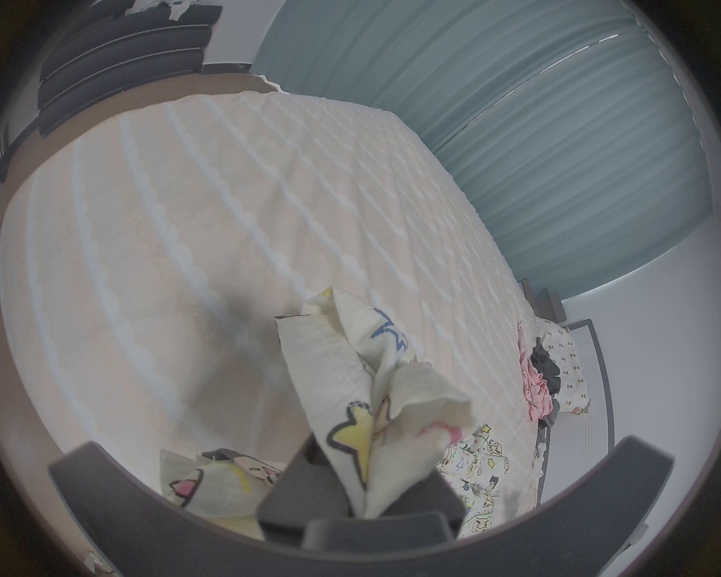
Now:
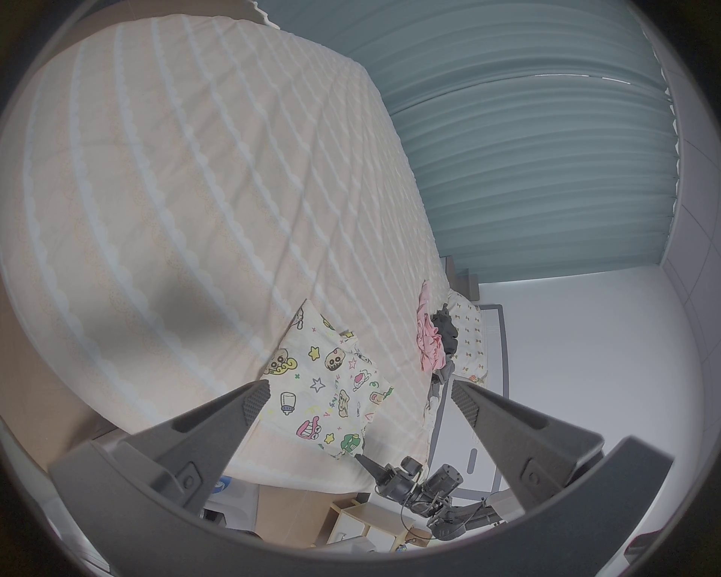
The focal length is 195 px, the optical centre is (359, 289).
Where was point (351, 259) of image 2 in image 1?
[469, 343]
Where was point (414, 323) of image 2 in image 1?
[520, 375]
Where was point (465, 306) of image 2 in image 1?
[556, 332]
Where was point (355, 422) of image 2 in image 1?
[489, 503]
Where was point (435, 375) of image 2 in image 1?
[541, 421]
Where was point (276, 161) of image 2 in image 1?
[385, 265]
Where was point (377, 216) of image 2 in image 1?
[472, 279]
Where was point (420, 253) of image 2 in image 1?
[507, 295]
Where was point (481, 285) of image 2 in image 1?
[564, 302]
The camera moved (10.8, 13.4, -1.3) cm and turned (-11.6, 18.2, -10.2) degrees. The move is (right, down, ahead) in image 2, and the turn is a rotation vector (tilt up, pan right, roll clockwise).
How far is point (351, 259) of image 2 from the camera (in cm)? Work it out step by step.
Match in image 1: (469, 343)
Lens distortion: too large to triangulate
Estimated depth ~ 46.3 cm
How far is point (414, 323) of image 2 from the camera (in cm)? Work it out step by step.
Match in image 1: (520, 375)
Lens distortion: too large to triangulate
Estimated depth ~ 80.0 cm
